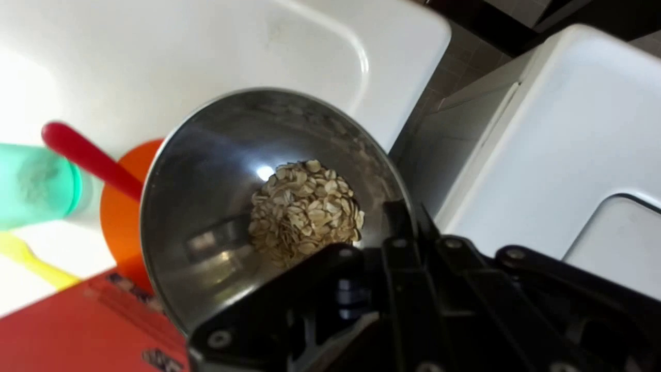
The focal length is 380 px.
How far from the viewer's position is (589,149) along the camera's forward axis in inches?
10.27

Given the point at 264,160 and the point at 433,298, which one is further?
the point at 264,160

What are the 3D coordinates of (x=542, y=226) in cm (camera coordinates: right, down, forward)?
(15.0, 2.8, 27.2)

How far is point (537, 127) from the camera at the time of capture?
26.2cm

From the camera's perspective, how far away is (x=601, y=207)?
0.266 metres

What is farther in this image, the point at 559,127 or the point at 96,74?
the point at 96,74

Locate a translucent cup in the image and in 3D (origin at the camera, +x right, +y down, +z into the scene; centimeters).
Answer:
(40, 186), at (-21.7, -0.1, 28.0)

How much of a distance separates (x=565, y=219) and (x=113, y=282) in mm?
307

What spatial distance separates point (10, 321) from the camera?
0.599 ft

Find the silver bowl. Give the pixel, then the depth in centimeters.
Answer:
[206, 159], 19.3 centimeters

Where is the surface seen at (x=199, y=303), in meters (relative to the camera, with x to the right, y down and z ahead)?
(-0.069, 0.060, 0.196)

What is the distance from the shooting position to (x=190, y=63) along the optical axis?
29.3 cm

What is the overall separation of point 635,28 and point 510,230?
1.698 feet

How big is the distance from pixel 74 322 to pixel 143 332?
0.036 m

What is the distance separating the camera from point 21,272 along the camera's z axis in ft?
1.141

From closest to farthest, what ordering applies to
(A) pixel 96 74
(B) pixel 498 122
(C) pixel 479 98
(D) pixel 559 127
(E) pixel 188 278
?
(E) pixel 188 278, (D) pixel 559 127, (B) pixel 498 122, (A) pixel 96 74, (C) pixel 479 98

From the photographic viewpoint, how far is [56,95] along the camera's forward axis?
31.5cm

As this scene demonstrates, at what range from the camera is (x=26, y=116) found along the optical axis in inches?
12.70

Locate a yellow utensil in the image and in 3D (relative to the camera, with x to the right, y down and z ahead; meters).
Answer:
(40, 263), at (-0.263, 0.068, 0.340)

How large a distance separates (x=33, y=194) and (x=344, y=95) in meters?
0.237
